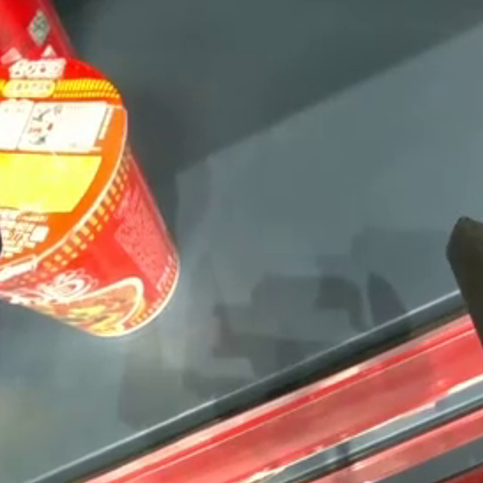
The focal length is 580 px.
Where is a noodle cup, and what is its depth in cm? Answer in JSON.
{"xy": [20, 154], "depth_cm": 20.2}
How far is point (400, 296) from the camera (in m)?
0.249
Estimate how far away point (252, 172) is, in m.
0.296
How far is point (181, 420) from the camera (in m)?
0.256
